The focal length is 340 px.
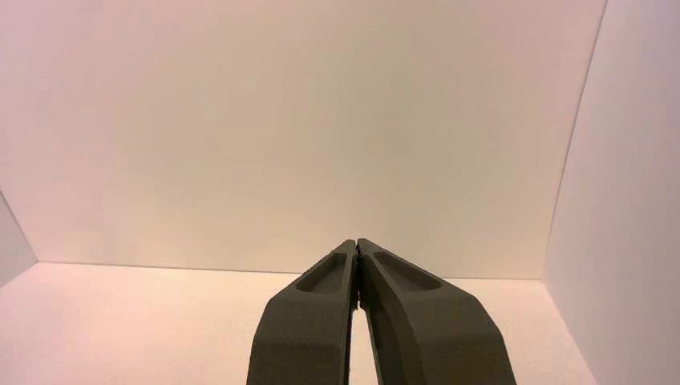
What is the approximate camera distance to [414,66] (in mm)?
490

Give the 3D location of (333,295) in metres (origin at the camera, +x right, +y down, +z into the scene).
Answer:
(-0.001, 0.027, 0.088)

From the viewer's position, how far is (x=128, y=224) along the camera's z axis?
669 mm

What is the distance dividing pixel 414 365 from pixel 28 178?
851mm

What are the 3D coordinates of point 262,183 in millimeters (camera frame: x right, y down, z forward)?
(-131, -12, 591)

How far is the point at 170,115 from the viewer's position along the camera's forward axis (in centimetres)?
55.8

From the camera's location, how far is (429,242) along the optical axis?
609 mm

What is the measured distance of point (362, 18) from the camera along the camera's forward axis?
0.471 meters

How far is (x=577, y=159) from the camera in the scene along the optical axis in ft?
1.662

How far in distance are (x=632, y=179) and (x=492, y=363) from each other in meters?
0.478

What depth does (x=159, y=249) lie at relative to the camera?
0.686 metres

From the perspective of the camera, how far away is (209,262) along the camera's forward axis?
2.248 ft

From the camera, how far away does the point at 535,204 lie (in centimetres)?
56.0

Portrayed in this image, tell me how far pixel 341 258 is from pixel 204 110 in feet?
1.659

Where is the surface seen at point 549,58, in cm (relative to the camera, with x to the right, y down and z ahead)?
(29.6, -18.6, 47.4)

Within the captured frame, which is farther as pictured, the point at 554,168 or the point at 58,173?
the point at 58,173

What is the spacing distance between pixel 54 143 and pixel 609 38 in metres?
0.893

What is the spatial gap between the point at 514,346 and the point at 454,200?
0.775 feet

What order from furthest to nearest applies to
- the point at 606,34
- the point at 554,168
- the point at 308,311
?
the point at 554,168
the point at 606,34
the point at 308,311

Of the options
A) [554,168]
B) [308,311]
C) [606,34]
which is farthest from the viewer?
[554,168]

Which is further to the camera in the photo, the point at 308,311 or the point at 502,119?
the point at 502,119

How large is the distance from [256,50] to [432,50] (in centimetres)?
25.5
